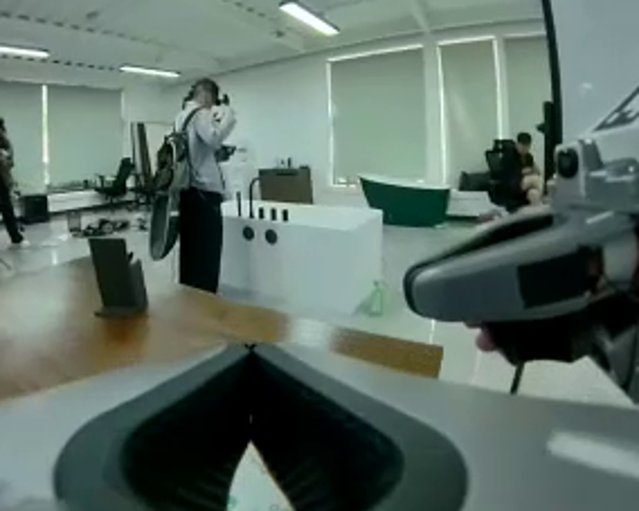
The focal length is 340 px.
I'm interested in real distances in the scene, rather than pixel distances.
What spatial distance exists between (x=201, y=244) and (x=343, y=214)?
1.06 meters

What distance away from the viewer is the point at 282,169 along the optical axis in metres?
4.98

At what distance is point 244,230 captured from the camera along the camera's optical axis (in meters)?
2.43

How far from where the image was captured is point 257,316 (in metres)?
0.66

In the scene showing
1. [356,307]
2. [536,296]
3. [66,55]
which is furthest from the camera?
[66,55]

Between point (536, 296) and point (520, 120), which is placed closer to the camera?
point (536, 296)

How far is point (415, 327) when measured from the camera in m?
2.21

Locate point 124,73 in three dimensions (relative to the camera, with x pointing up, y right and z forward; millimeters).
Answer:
(2604, -2784, 3900)

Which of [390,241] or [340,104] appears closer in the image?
[390,241]

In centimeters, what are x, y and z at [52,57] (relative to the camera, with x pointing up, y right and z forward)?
(265.6, -365.9, 322.8)

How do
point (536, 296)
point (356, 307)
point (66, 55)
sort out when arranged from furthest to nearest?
point (66, 55)
point (356, 307)
point (536, 296)

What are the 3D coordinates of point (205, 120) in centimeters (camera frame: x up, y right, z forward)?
(77.1, -64.1, 176.9)

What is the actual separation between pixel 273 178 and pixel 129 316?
4.61m

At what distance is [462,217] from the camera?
4570mm

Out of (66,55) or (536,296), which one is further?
(66,55)

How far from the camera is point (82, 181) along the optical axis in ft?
13.40

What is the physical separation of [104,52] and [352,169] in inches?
158.60

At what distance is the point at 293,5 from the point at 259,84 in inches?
77.76

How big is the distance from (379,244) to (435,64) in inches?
120.45

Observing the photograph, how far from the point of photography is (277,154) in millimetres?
4914

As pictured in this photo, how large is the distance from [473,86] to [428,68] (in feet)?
2.09

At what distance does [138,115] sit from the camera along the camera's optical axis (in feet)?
13.79

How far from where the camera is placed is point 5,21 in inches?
87.53
